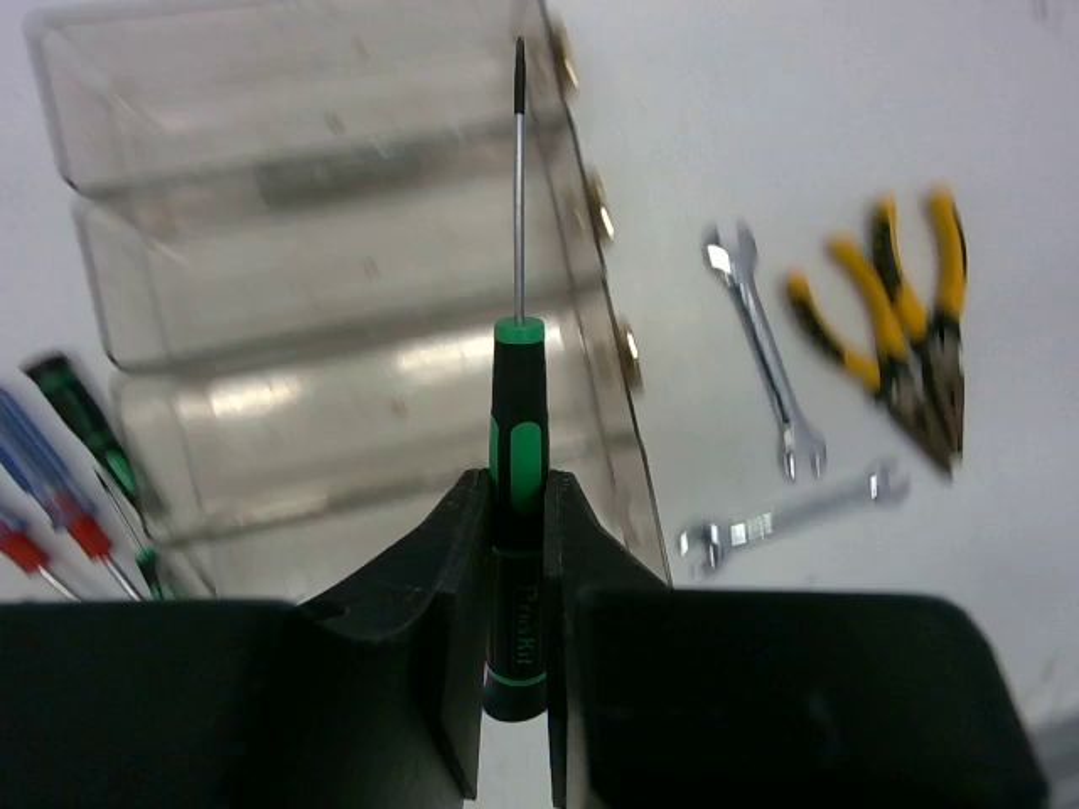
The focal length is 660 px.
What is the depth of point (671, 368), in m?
0.38
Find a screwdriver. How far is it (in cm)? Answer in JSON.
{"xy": [515, 686], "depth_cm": 14.6}
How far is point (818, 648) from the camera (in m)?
0.03
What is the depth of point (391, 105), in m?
0.35
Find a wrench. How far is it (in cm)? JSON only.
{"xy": [735, 265], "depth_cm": 38.0}
